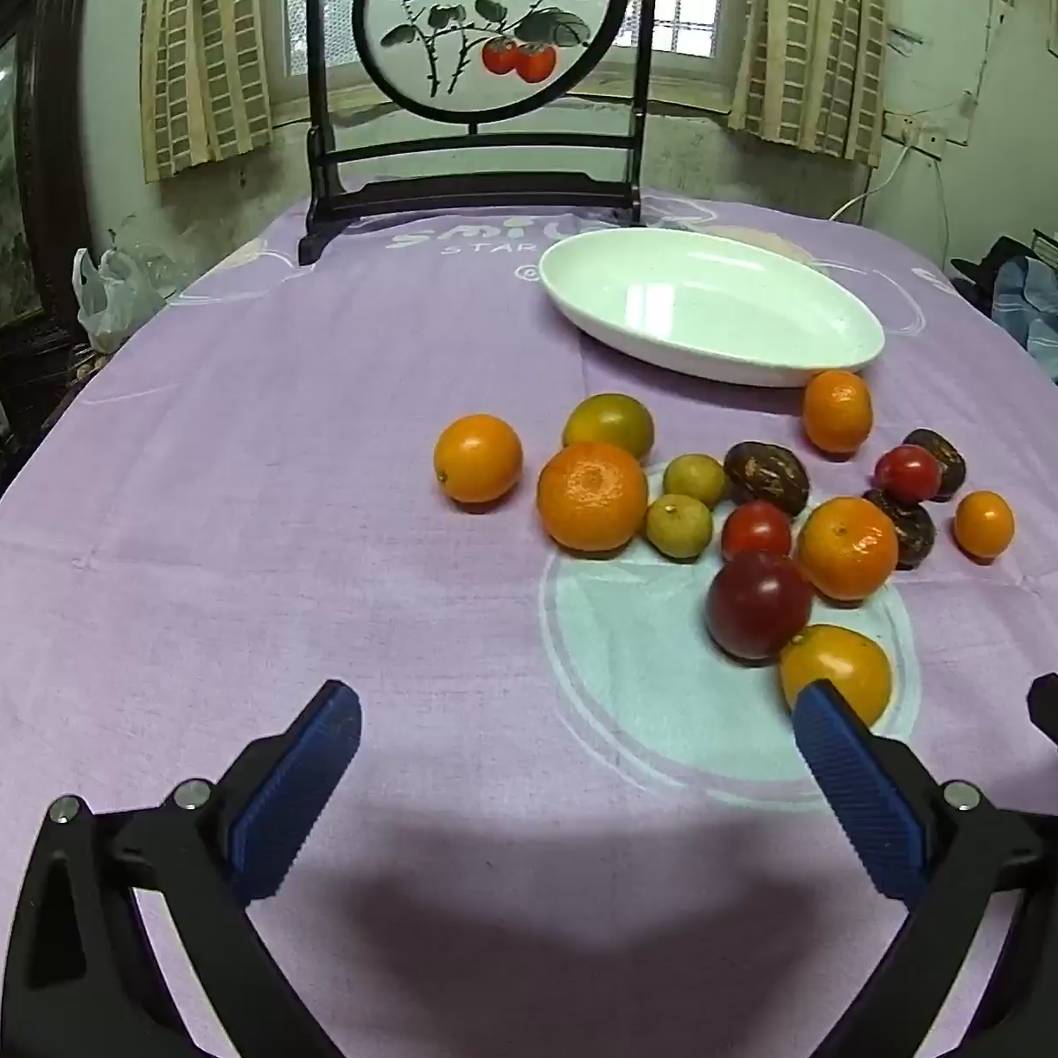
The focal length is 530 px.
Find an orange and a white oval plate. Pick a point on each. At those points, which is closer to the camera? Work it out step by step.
Orange: at (592, 487), depth: about 19.9 cm
White oval plate: at (697, 304), depth: about 37.5 cm
Depths: 19.9 < 37.5
Closer: orange
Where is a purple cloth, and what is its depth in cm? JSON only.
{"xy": [506, 913], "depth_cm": 12.2}
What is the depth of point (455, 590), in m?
0.199
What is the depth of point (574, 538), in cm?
20.4
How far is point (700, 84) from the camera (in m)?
0.798
